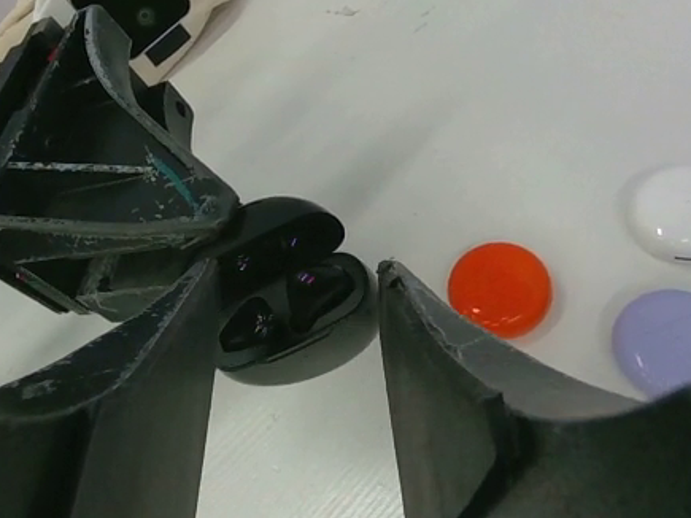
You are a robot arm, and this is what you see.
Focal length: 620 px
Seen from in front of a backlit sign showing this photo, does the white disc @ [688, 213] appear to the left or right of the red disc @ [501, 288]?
right
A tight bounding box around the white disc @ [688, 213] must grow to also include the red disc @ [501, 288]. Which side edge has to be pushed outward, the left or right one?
left
